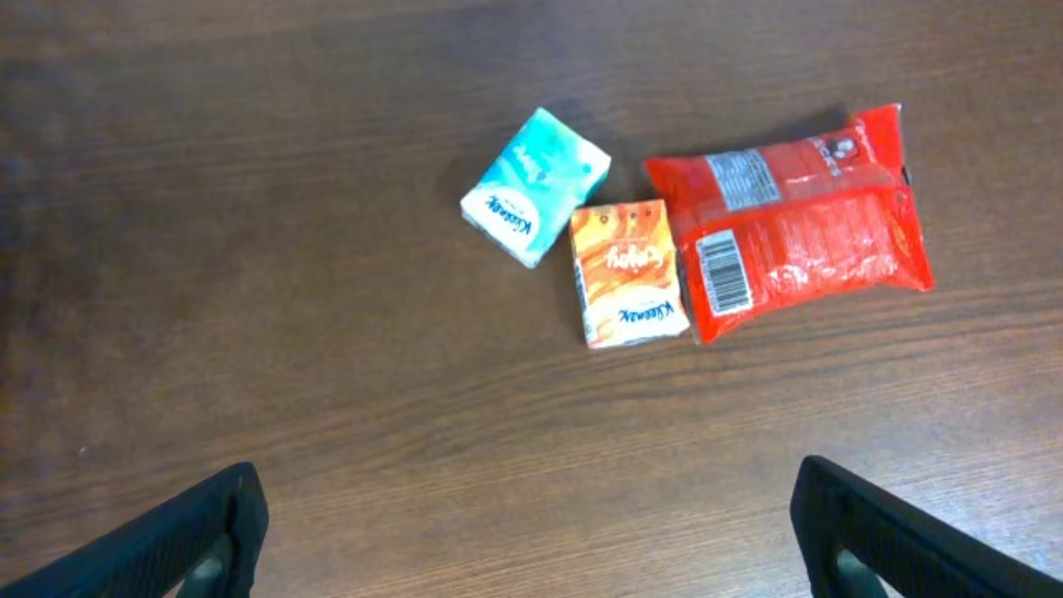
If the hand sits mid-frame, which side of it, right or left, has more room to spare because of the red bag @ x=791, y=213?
left
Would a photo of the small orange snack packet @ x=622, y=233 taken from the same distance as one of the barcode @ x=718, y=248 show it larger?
yes
